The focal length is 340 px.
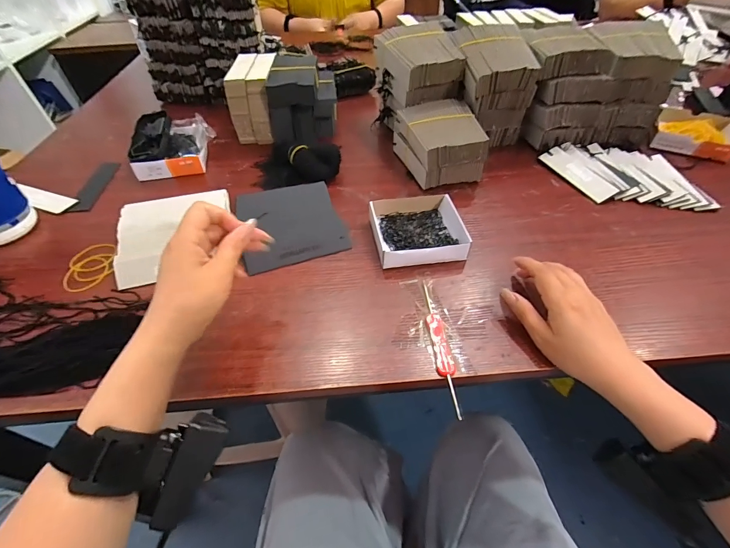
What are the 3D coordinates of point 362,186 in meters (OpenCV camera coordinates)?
(-0.003, -0.134, 0.526)

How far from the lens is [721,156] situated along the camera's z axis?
0.55 m

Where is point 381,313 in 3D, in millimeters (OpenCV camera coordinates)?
(17, 41, 360)

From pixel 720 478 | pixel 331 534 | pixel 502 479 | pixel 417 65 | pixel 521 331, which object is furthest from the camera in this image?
pixel 417 65

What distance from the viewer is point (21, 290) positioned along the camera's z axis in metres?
0.38

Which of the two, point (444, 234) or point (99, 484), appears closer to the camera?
point (99, 484)

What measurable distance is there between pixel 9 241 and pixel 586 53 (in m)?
0.82

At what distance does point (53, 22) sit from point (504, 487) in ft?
9.06

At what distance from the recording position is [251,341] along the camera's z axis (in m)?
0.34

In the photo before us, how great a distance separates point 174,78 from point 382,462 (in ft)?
2.74

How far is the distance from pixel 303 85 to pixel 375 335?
41.2 cm

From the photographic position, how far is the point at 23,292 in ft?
1.24

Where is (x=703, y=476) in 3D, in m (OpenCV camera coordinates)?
(0.241, 0.144, 0.245)

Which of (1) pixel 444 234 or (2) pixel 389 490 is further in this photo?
(2) pixel 389 490

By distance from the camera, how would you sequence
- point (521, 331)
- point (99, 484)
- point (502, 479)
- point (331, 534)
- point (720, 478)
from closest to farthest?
point (99, 484)
point (720, 478)
point (521, 331)
point (331, 534)
point (502, 479)

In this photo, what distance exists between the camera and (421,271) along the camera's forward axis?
0.40m

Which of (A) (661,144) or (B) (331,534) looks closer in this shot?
(B) (331,534)

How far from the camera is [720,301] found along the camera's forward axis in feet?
1.16

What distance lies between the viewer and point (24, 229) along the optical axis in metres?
0.45

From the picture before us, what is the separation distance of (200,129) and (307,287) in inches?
15.04

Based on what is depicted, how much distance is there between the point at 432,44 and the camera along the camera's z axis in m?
0.54

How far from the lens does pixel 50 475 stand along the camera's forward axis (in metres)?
0.20

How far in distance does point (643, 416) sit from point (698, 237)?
308 millimetres
